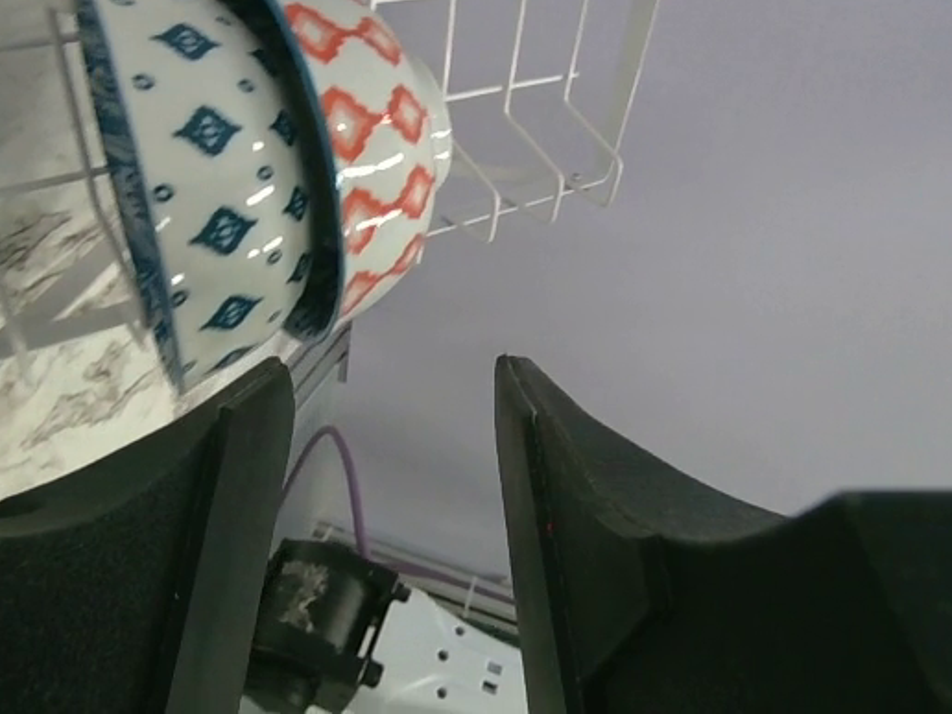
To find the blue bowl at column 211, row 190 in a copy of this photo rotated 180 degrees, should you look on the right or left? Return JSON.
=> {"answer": "right"}
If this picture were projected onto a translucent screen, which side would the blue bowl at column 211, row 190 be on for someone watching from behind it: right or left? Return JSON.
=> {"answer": "right"}
